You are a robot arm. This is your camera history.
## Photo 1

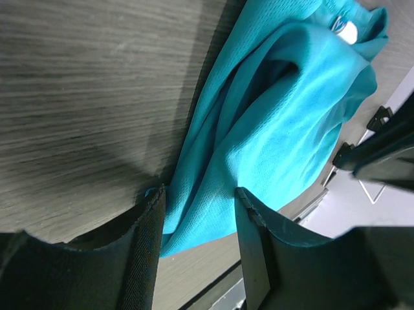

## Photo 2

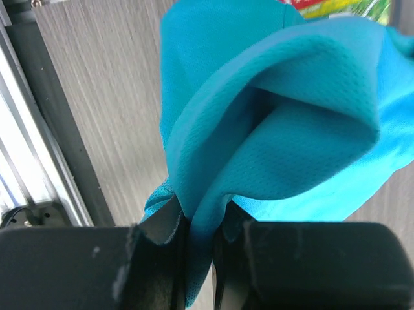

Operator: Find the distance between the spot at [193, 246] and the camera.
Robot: 0.096 metres
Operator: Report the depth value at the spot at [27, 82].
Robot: 0.248 metres
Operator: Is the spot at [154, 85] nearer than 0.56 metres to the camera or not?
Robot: Yes
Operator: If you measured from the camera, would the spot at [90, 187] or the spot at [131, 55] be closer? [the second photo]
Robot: The spot at [131, 55]
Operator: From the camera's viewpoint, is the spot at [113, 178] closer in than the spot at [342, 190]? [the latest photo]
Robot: No
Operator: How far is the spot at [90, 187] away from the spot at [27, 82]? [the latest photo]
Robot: 0.127 metres
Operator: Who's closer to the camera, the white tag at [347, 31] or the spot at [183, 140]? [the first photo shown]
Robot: The spot at [183, 140]
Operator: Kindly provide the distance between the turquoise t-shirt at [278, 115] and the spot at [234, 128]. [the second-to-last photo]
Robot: 0.024 metres
